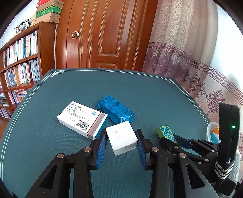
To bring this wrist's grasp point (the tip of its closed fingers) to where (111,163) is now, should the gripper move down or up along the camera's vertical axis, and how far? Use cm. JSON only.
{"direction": "down", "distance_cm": 6.5}

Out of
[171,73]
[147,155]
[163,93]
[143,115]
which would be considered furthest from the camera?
[171,73]

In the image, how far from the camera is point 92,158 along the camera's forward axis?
69 millimetres

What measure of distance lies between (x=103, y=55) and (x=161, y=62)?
0.499 meters

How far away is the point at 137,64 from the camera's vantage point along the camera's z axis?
823mm

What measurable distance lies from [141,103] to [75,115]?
0.642ft

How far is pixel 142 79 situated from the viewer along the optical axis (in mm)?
427

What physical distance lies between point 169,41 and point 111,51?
19.67 inches

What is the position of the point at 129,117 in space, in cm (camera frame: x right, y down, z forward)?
(1.7, 2.3, 21.2)

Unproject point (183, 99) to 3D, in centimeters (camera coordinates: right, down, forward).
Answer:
(28.3, -3.4, 36.6)

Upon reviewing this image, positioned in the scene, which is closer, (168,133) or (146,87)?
(168,133)

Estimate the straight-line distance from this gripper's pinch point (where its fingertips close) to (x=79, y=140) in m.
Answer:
0.098

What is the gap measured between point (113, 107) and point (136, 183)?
0.167 m

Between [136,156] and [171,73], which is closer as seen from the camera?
[136,156]

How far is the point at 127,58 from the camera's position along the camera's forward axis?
2.546ft

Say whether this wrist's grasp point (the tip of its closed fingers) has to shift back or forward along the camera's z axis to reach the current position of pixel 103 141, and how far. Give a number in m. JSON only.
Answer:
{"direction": "back", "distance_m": 0.031}

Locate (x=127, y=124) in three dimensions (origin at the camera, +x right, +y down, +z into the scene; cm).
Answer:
(0.7, 2.1, 11.1)

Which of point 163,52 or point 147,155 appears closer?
point 147,155

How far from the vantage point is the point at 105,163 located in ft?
0.469

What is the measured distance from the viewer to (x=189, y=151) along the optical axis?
0.578 ft

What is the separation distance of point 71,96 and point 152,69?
1.683ft

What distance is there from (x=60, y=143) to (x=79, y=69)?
14.83 inches

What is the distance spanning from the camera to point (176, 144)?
137 millimetres

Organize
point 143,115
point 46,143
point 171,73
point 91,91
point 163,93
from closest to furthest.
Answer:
point 46,143
point 143,115
point 91,91
point 163,93
point 171,73

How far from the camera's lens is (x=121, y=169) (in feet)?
0.457

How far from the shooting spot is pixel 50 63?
57.3 centimetres

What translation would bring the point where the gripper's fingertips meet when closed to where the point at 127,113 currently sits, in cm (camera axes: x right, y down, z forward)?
(1.1, -2.1, 8.4)
